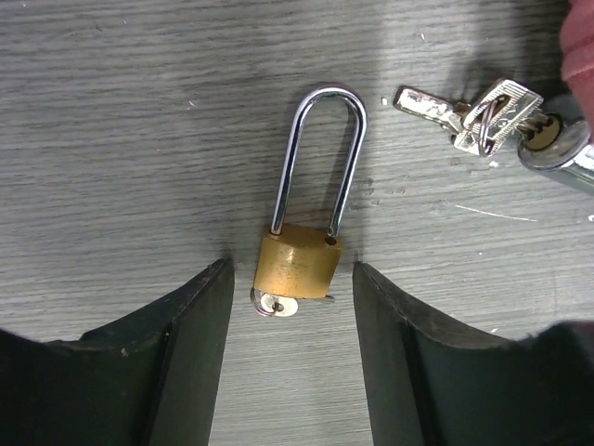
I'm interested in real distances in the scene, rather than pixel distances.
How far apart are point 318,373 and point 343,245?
0.311 feet

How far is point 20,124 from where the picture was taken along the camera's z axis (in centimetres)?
11.1

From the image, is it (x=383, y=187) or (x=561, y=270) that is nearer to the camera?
(x=383, y=187)

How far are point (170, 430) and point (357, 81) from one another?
0.340 ft

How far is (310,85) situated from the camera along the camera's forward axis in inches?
4.28

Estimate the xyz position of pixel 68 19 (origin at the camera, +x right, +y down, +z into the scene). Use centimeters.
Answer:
(-6.0, -5.4, 9.5)

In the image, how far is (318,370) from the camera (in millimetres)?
202

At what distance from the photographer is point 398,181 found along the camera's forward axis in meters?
0.131

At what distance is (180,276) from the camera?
15.3cm

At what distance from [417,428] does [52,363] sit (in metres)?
0.067

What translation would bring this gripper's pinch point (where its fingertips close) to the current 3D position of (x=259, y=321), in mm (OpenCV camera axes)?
(-16, 29, 24)

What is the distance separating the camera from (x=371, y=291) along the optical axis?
0.109 meters

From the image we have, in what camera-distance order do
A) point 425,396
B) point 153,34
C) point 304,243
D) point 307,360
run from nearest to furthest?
point 425,396
point 153,34
point 304,243
point 307,360

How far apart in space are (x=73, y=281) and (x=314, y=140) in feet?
0.380

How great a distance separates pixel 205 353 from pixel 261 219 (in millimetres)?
54

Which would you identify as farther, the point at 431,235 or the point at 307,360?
the point at 307,360

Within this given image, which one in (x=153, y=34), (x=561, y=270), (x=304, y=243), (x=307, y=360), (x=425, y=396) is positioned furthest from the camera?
(x=307, y=360)

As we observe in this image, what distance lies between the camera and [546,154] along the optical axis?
0.106 metres

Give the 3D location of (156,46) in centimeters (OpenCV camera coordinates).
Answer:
(-3.9, -4.9, 10.0)

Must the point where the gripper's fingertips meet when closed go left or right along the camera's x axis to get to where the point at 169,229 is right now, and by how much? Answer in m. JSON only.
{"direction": "left", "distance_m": 0.046}

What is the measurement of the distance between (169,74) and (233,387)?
172 millimetres

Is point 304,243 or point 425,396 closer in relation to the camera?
point 425,396

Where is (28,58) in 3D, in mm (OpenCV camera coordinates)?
(-75, -46, 100)

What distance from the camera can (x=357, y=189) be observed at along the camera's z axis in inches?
5.19

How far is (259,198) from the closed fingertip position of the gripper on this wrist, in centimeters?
3.4

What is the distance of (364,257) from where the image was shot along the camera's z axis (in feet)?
0.500

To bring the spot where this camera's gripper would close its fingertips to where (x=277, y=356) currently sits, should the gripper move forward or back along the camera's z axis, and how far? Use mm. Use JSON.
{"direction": "forward", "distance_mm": 42}
